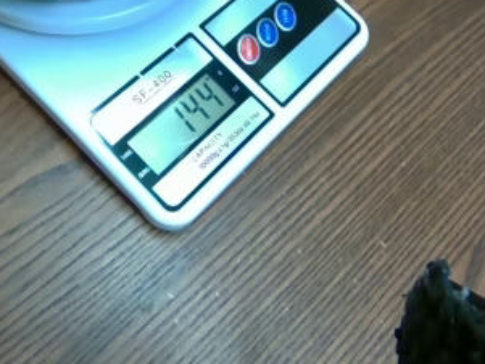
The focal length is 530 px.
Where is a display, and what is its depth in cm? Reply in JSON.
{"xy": [198, 107], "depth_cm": 23.6}
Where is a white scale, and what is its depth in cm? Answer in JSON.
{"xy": [176, 66], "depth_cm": 24.1}
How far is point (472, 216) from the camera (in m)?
0.243
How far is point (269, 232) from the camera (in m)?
0.231
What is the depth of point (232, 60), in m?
0.247
